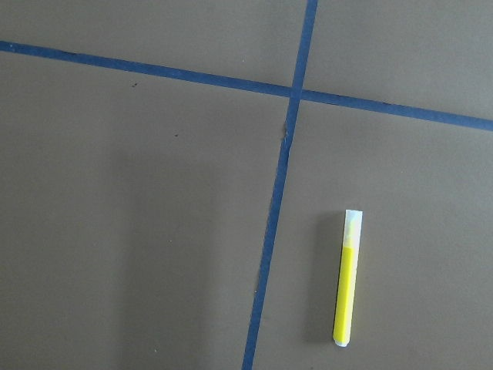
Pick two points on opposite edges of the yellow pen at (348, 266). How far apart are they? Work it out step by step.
Actual size ~ 13.3 cm
Edges: (340, 345), (354, 210)
Size in pixels = sqrt((354 - 340)**2 + (345 - 210)**2) = 136 px
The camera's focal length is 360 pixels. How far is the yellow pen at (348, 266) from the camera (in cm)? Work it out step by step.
Distance from the camera = focal length * actual size / size in pixels = 360 * 13.3 / 136 = 35.2 cm
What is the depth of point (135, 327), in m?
0.36
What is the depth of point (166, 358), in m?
0.36
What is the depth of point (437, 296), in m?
0.35
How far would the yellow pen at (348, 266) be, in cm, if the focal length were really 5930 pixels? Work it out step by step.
Distance from the camera = focal length * actual size / size in pixels = 5930 * 13.3 / 136 = 579.9 cm
